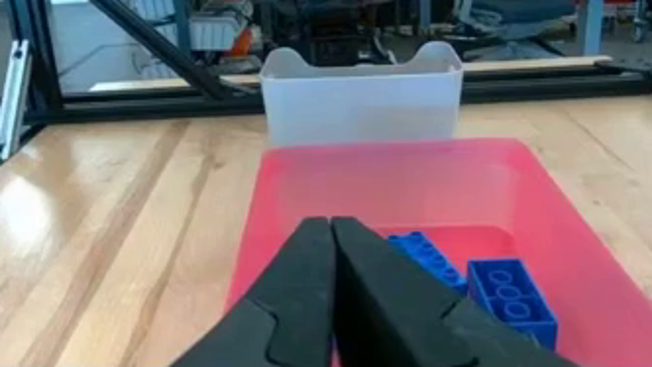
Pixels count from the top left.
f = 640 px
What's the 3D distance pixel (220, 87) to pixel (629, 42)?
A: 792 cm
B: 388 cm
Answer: B: 388 cm
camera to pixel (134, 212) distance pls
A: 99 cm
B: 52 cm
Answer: B: 52 cm
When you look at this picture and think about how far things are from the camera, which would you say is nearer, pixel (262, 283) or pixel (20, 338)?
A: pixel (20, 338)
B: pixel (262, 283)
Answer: B: pixel (262, 283)
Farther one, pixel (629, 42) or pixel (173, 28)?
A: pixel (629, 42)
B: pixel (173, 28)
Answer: A: pixel (629, 42)
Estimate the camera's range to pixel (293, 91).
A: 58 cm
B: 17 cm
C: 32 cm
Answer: A: 58 cm
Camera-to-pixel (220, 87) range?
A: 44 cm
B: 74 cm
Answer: B: 74 cm
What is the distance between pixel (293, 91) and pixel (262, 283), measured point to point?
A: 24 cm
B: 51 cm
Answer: B: 51 cm
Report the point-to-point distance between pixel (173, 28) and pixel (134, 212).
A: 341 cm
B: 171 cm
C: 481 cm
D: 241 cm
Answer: D: 241 cm
